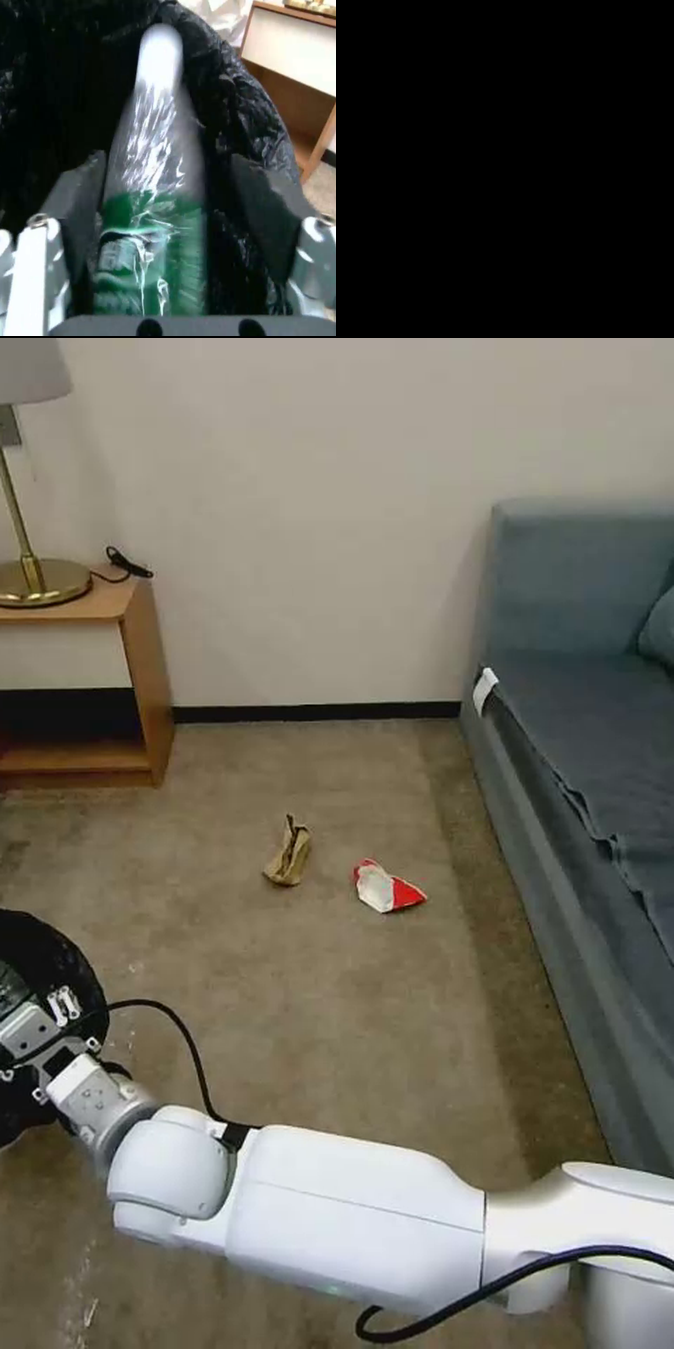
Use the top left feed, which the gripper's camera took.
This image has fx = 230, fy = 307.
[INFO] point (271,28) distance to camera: 894 mm
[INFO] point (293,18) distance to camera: 843 mm
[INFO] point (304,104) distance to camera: 1110 mm
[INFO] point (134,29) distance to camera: 202 mm
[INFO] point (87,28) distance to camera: 200 mm
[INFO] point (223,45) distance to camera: 193 mm
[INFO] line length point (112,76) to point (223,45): 104 mm
